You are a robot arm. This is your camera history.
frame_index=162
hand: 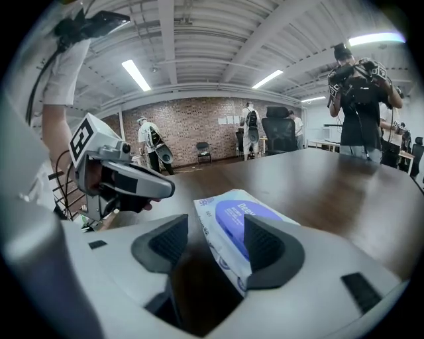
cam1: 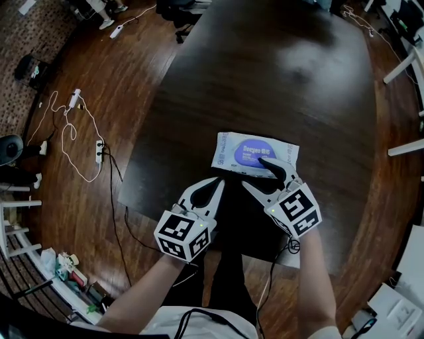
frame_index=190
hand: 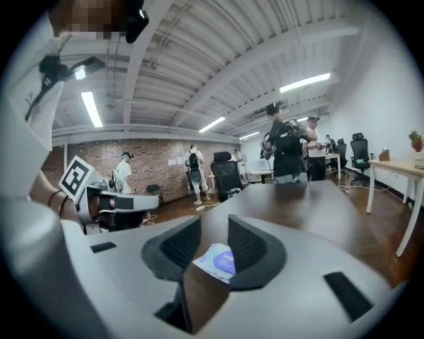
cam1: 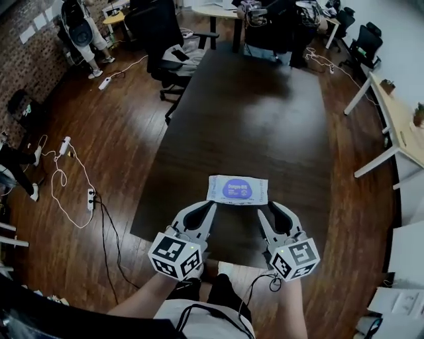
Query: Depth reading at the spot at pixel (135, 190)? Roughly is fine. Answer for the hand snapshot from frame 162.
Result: 0.1 m
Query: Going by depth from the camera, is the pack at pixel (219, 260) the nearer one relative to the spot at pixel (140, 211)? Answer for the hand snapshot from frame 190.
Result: no
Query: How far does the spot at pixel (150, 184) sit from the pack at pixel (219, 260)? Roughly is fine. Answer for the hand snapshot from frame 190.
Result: 3.5 m
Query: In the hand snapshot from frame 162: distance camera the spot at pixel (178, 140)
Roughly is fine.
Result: 3.3 m
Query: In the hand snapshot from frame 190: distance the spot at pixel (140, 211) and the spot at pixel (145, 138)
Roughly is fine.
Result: 3.8 m
